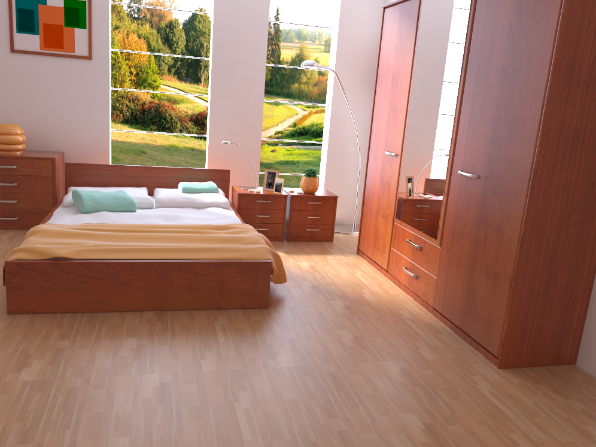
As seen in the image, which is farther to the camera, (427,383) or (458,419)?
(427,383)

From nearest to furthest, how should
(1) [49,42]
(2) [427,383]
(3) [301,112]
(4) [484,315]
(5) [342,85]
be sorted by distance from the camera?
(2) [427,383] → (4) [484,315] → (1) [49,42] → (5) [342,85] → (3) [301,112]

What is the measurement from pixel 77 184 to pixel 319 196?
2119 mm

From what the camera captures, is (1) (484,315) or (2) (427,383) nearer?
(2) (427,383)

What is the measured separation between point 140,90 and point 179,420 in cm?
361

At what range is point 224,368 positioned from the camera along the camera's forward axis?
2444 millimetres

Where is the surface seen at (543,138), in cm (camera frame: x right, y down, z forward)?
(111, -38, 241)

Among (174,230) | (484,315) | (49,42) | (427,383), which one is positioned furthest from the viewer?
(49,42)

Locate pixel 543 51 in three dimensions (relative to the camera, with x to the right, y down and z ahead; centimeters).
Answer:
(111, -78, 241)

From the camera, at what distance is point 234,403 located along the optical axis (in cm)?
218

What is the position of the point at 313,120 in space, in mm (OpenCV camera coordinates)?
(212, -1381, 7130)

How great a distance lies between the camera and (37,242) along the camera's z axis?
120 inches

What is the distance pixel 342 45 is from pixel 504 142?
2.90m

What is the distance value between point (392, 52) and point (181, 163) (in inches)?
154

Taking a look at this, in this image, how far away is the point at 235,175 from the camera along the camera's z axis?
205 inches

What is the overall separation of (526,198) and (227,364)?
5.28ft

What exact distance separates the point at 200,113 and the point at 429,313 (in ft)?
15.4

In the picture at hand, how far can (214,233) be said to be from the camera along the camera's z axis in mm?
3491

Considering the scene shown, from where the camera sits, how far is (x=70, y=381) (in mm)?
2237

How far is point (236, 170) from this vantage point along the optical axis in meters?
5.19

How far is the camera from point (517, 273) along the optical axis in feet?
8.36

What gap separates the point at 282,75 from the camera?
23.0 feet

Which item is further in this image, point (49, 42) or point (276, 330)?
point (49, 42)
